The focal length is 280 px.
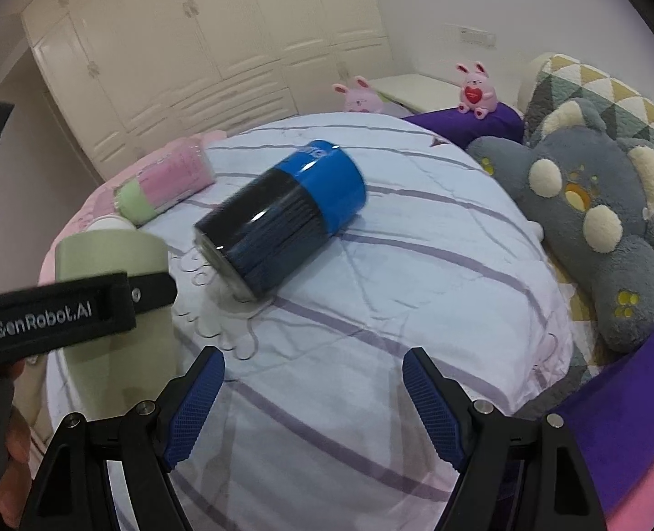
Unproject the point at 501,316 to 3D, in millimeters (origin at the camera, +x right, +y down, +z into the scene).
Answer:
(97, 27, 133)

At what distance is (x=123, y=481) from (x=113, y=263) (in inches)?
5.42

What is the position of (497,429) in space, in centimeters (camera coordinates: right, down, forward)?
(5.0, 4.6, 5.9)

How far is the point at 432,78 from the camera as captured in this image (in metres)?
1.308

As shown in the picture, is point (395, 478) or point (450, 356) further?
point (450, 356)

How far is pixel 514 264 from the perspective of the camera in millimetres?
153

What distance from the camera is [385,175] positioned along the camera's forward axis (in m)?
0.240

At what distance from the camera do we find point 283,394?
0.131 m

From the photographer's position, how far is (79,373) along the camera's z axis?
0.083m

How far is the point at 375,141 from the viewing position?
29.2cm

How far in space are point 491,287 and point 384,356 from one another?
0.249 feet

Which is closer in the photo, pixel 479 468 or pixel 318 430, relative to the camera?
pixel 479 468

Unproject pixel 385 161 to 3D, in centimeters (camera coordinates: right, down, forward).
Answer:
(5.8, -10.2, 25.8)

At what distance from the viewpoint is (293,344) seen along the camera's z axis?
15.2 centimetres

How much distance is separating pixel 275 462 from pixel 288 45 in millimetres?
2030

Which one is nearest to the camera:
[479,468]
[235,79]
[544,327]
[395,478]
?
[479,468]

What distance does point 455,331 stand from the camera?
0.436 feet

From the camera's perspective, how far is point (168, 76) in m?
1.319

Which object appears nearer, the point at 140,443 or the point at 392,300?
the point at 140,443

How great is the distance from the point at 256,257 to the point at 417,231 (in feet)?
0.354

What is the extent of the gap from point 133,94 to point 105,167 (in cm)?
62.2

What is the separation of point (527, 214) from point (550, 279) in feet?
1.649

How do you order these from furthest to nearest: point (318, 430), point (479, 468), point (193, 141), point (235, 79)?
point (235, 79) → point (193, 141) → point (318, 430) → point (479, 468)
